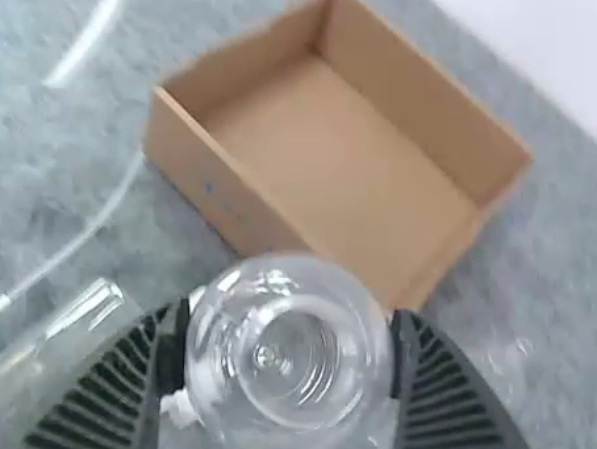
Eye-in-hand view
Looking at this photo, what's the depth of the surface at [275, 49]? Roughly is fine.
39 cm
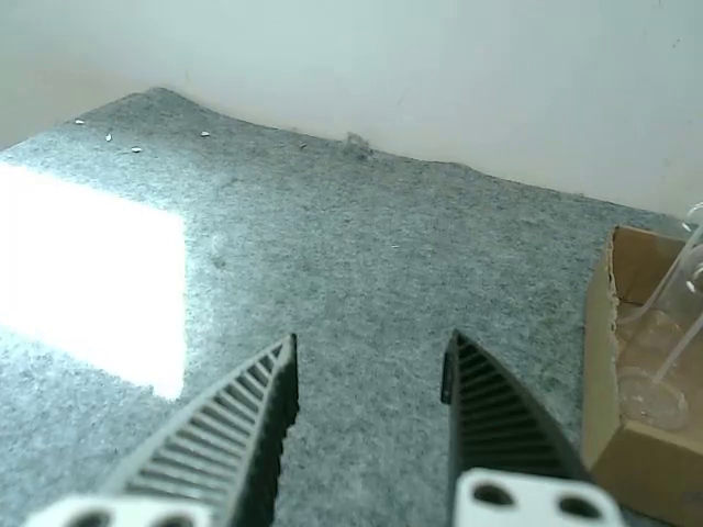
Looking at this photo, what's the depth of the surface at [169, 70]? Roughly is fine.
56 cm
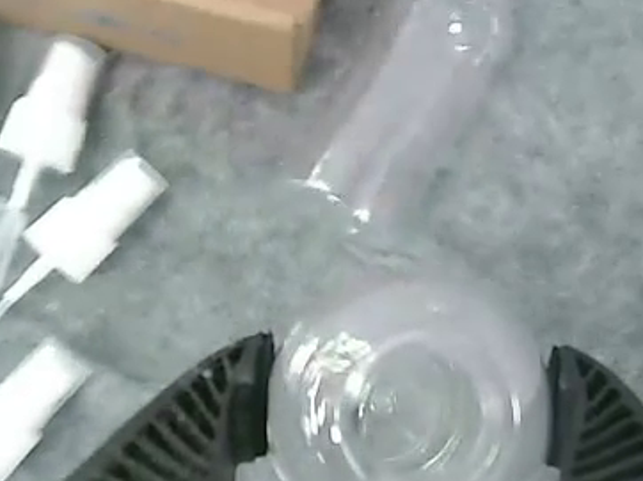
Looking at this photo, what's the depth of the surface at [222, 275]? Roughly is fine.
27 cm
